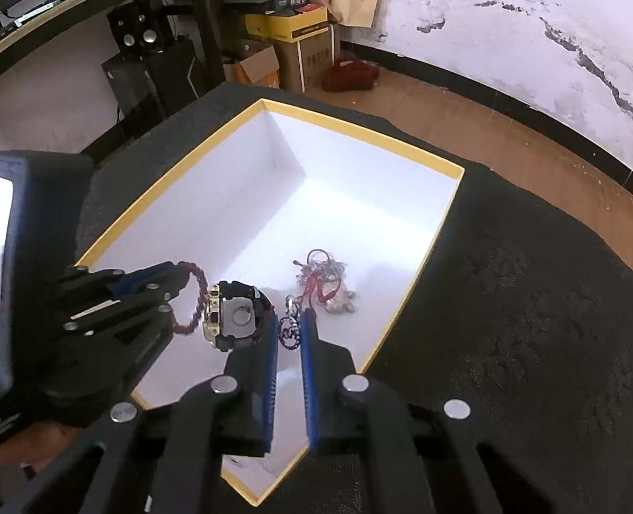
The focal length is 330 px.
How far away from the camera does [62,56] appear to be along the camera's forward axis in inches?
29.45

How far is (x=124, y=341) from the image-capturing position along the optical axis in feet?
0.427

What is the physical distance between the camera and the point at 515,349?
0.283 meters

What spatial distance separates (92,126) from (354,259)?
132.2cm

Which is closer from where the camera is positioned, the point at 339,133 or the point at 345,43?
the point at 339,133

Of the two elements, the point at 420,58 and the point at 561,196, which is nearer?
the point at 561,196

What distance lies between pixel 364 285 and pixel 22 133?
4.399ft

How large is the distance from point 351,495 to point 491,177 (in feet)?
1.424

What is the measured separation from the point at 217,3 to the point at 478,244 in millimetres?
1311

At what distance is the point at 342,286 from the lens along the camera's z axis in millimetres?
328

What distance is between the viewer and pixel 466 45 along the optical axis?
112.6 cm

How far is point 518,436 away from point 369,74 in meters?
1.469

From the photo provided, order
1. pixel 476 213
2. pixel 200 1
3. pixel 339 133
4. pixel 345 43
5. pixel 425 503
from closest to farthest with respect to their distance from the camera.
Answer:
pixel 425 503, pixel 339 133, pixel 476 213, pixel 200 1, pixel 345 43

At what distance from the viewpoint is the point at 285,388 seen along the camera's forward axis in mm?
275

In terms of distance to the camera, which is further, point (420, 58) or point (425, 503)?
point (420, 58)

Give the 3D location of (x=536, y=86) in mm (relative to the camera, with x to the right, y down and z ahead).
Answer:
(1005, -733, 1046)

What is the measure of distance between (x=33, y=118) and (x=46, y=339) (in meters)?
1.318

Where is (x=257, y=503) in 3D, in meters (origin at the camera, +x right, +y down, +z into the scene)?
(-0.029, 0.139, 0.142)

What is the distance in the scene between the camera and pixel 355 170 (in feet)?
1.145

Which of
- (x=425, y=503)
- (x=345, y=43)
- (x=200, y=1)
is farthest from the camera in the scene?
(x=345, y=43)

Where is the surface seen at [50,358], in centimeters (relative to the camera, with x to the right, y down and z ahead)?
(-10.3, 4.2, 9.1)

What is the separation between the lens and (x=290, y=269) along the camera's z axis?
0.342 meters

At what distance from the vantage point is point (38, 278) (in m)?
0.079
